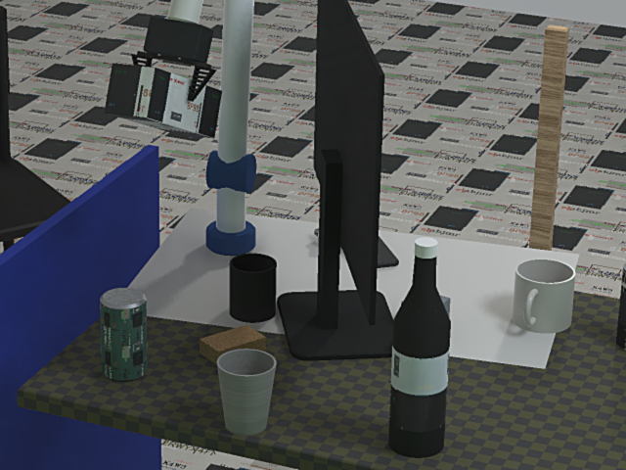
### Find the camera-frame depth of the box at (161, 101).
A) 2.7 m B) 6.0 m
A) 2.7 m

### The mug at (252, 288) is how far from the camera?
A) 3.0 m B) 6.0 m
A) 3.0 m

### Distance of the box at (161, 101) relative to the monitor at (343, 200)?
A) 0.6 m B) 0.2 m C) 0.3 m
C) 0.3 m

